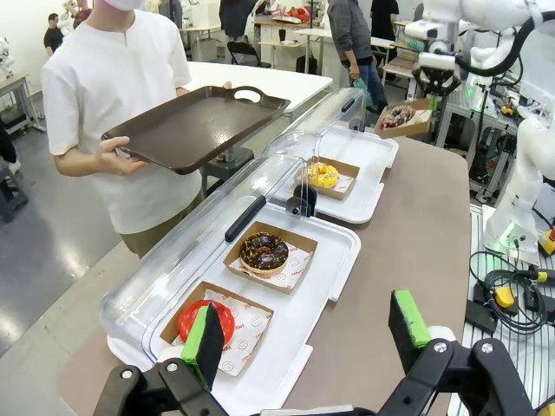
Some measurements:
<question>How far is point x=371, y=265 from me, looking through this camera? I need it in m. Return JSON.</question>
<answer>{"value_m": 0.606}</answer>
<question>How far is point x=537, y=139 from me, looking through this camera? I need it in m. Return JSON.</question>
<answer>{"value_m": 0.641}</answer>
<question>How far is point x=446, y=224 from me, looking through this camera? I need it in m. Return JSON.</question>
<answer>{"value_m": 0.699}</answer>
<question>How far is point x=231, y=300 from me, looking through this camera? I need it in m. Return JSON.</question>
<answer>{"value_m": 0.527}</answer>
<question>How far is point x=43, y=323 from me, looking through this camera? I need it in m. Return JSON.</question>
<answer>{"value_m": 1.311}</answer>
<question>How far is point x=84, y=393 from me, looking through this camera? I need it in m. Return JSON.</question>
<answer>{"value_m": 0.379}</answer>
